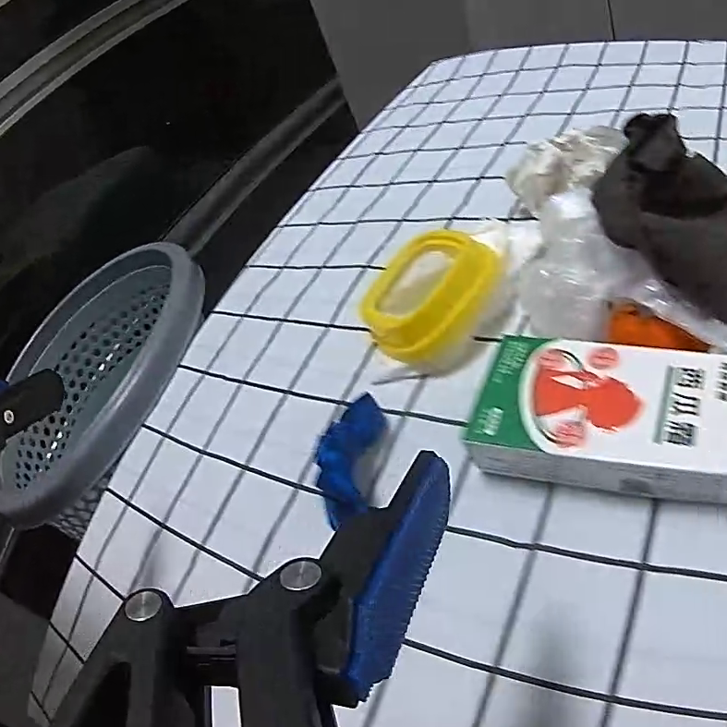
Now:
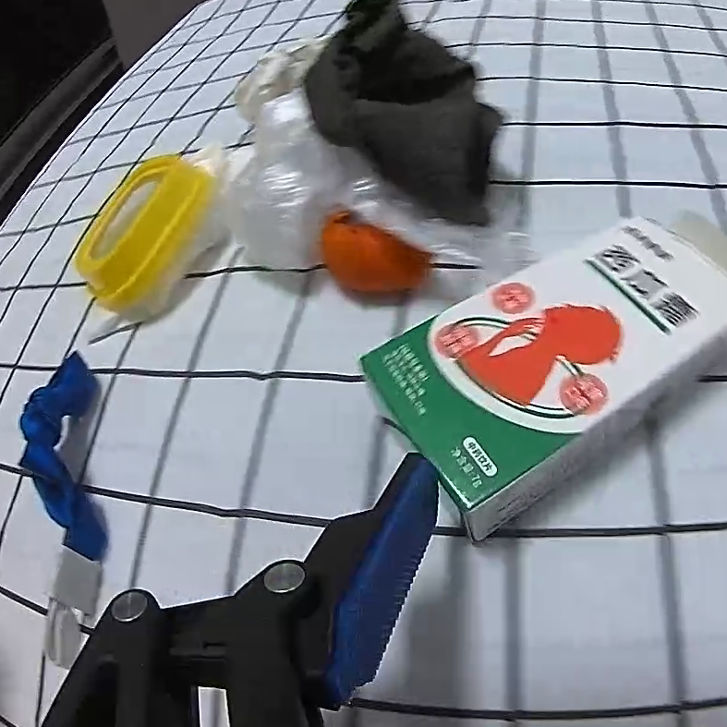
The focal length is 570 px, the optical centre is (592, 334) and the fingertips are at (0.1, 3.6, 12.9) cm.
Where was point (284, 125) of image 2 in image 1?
[570, 221]
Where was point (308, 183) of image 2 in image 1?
[602, 280]
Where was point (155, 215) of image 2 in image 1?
[452, 287]
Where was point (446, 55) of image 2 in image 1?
[721, 177]
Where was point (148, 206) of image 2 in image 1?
[445, 279]
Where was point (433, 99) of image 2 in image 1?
[708, 215]
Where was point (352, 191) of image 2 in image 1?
[642, 290]
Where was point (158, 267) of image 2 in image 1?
[452, 330]
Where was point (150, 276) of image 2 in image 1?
[443, 338]
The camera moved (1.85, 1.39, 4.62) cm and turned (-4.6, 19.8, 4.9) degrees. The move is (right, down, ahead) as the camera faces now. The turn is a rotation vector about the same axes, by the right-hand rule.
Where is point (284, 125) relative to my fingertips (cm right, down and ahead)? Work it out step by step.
Same point in image 1: (570, 221)
Lens distortion: too large to triangulate
Depth by eye ~ 18.6 cm
Right of the camera ~ -11.9 cm
Down from the camera ~ -8.1 cm
From the fingertips = (right, down, depth) - fingertips = (-11.9, -8.1, 18.6) - (0.1, 3.6, 12.9) = (-12.0, -11.7, 5.7) cm
If I closed now, would that point be between the fingertips? no
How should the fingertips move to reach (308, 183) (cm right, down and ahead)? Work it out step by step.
Same point in image 1: (602, 280)
Lens distortion: too large to triangulate
Depth by eye ~ 16.8 cm
Right of the camera ~ -9.5 cm
Down from the camera ~ -5.0 cm
From the fingertips = (right, down, depth) - fingertips = (-9.5, -5.0, 16.8) - (0.1, 3.6, 12.9) = (-9.6, -8.6, 3.9) cm
If I closed now, would that point be between the fingertips? no
